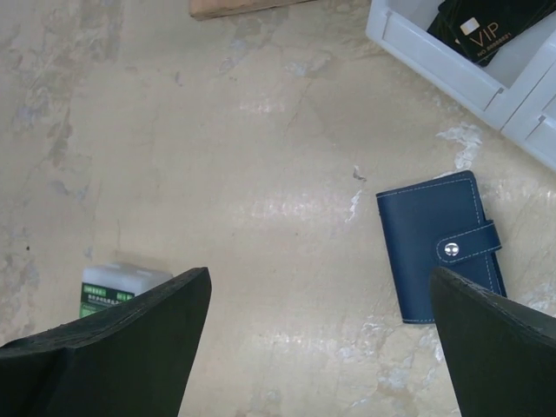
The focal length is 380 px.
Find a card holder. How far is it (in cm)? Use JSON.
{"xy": [436, 226], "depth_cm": 28.0}
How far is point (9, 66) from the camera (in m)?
0.505
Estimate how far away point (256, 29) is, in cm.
35.8
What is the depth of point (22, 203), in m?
0.494
